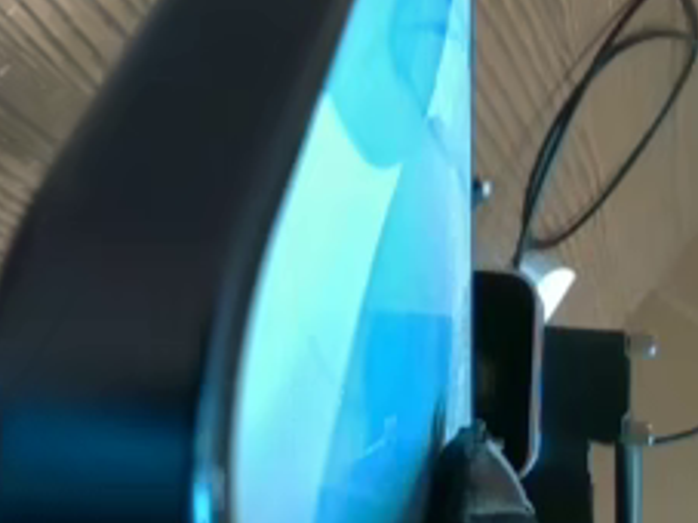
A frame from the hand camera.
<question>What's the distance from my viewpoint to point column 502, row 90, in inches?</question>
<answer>18.7</answer>
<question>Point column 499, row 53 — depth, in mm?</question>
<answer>450</answer>
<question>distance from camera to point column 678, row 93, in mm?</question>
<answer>688</answer>
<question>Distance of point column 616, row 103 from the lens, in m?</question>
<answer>0.612</answer>
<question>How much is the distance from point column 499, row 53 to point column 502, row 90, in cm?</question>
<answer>2.9</answer>
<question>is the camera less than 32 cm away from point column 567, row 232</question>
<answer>no</answer>
